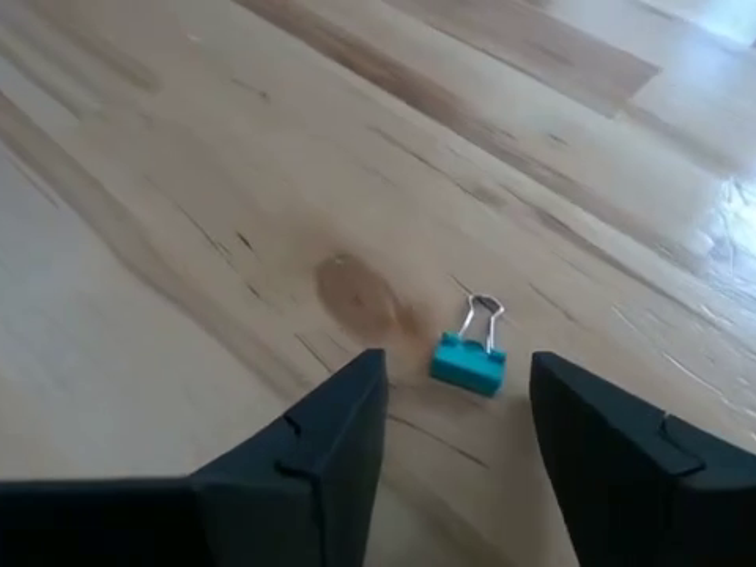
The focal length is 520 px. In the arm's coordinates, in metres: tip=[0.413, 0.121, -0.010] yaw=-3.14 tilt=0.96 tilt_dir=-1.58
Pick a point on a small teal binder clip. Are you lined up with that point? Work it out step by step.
Small teal binder clip: at (468, 361)
Going straight down, the gripper lands at: (466, 375)
Gap right in the image ≈ 0.001 m
Gap up in the image ≈ 0.003 m
Image right, in the arm's axes = (cos(yaw), sin(yaw)) = (cos(-3.14), sin(-3.14)) = (-1.000, -0.002)
Image up, in the arm's axes = (-sin(yaw), cos(yaw)) = (0.002, -1.000)
Move = gap right * image right + gap up * image up = 0.001 * (-1.000, -0.002) + 0.003 * (0.002, -1.000) = (-0.001, -0.003) m
Target = tip + move = (0.413, 0.121) + (-0.001, -0.003) = (0.412, 0.118) m
Distance to move = sqrt((-0.001)^2 + (-0.003)^2) = 0.003 m
Lined up (within 0.02 m)? 0.003 < 0.02, so yes
